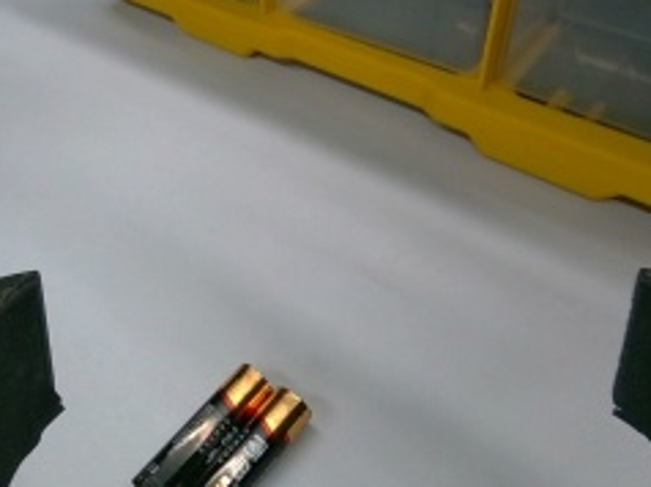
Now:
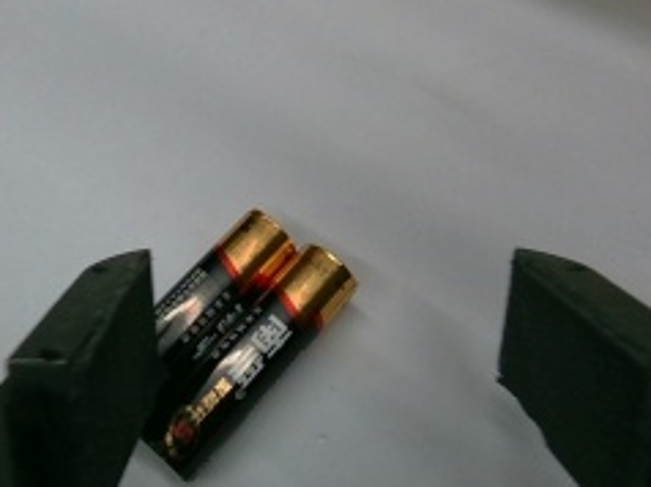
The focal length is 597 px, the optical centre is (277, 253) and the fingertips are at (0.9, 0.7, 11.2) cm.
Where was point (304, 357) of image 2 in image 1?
[278, 461]
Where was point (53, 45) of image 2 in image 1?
[99, 240]
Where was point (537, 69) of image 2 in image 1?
[442, 256]
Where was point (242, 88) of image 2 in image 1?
[235, 274]
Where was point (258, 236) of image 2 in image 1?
[248, 382]
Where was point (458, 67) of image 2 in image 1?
[388, 255]
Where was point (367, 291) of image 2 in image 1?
[322, 416]
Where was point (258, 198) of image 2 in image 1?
[247, 355]
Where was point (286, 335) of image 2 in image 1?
[265, 447]
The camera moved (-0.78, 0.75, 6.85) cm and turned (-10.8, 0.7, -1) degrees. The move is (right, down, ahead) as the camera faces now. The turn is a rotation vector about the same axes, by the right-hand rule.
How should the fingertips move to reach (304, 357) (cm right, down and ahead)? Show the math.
In image 1: (278, 461)
Lens distortion: small
Corrected for the turn = (278, 461) rotated by (10.8, -0.7, 1) degrees = (268, 341)
Shift in x = 268 - 304 = -36 px
Pixels from centre = 268 - 277 = -9 px
Depth = (focal length × move right - pixels from centre × move ahead) / shift = (597 × (-0.78) - (-9) × 6.85) / (-36) = (-465.66 - (-61.65)) / (-36) = -404.01 / (-36) = 11.2 cm
Right of the camera = (x - centre x) × depth / focal length = (304 - 277) × 11.2 / 597 = 0.5 cm
Down from the camera = (y - centre y) × depth / focal length = (357 - 253) × 11.2 / 597 = 2.0 cm
From the fingertips = (right, down, depth) - fingertips = (0.5, 2.0, 11.2) - (0.9, 0.7, 11.2) = (-0.4, 1.3, 0.0) cm
Between the fingers? maybe
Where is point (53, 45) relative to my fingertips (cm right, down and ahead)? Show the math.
In image 1: (99, 240)
Lens distortion: small
Corrected for the turn = (99, 240) rotated by (10.8, -0.7, 1) degrees = (88, 122)
Shift in y = 122 - 45 = 77 px
Pixels from centre = 122 - 253 = -131 px
Depth = (focal length × move down - pixels from centre × move ahead) / shift = (597 × 0.75 - (-131) × 6.85) / 77 = (447.75 - (-897.35)) / 77 = 1345.1 / 77 = 17.5 cm
Right of the camera = (x - centre x) × depth / focal length = (53 - 277) × 17.5 / 597 = -6.6 cm
Down from the camera = (y - centre y) × depth / focal length = (45 - 253) × 17.5 / 597 = -6.1 cm
From the fingertips = (right, down, depth) - fingertips = (-6.6, -6.1, 17.5) - (0.9, 0.7, 11.2) = (-7.5, -6.8, 6.3) cm
Between the fingers? no
